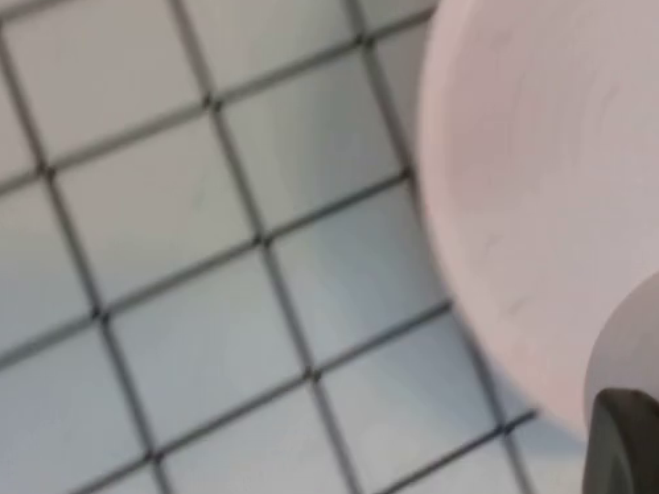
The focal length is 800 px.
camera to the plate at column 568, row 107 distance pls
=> The distance from the camera to the plate at column 568, row 107 is 27.0 centimeters.
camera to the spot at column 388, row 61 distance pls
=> The distance from the camera to the spot at column 388, row 61 is 27.2 centimeters.
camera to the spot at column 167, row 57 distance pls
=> The distance from the camera to the spot at column 167, row 57 is 26.7 centimeters.
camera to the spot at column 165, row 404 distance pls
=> The distance from the camera to the spot at column 165, row 404 is 25.9 centimeters.
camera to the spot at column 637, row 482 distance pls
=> The distance from the camera to the spot at column 637, row 482 is 8.8 centimeters.
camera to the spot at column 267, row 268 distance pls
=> The distance from the camera to the spot at column 267, row 268 is 26.4 centimeters.
